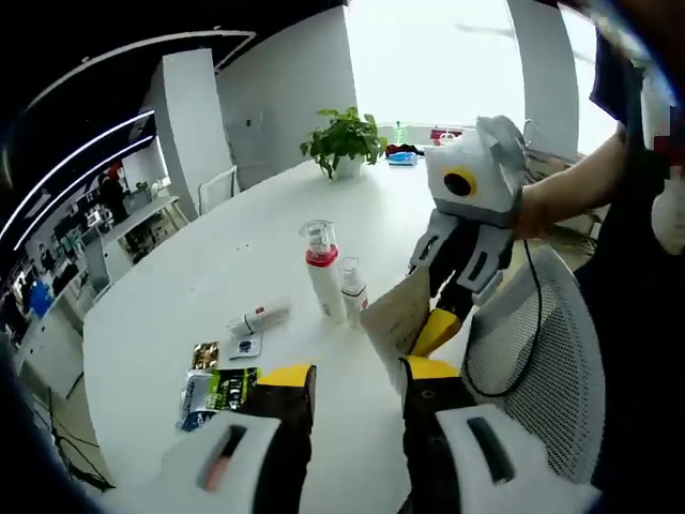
The distance between the camera and the small brown packet near <206, 354> comes out to 32.3 cm.
The white table near <214, 268> is at a depth of 55.2 cm.
The nearer to the camera, of the small sachet near <244, 345> and the tan sheet near <394, 313>, is the tan sheet.
The vector from the green packet near <221, 390> to the small brown packet near <206, 354> has a length of 8.9 cm.
In this photo, of the smaller white bottle near <353, 289> and the potted plant near <345, 139>, the more distant one is the potted plant.
